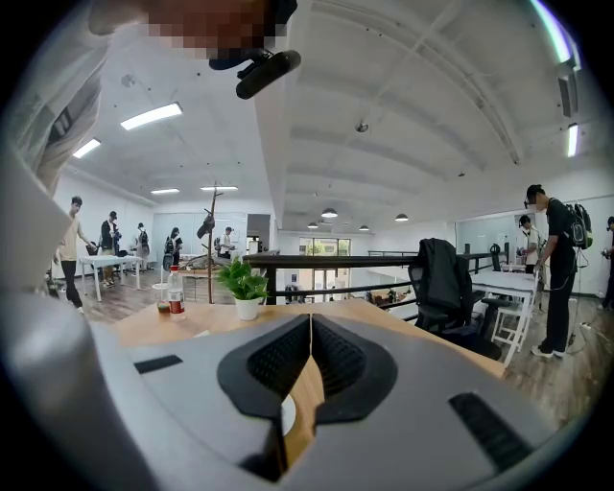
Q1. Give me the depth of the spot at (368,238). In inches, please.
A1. 333.4 inches.

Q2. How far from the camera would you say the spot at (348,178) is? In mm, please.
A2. 4784 millimeters.

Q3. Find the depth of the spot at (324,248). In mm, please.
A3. 8162 millimeters.

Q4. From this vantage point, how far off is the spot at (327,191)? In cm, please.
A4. 603.0 centimeters.

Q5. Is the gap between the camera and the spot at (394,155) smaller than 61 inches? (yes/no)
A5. No.

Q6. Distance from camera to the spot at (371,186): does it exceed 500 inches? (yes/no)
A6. No.

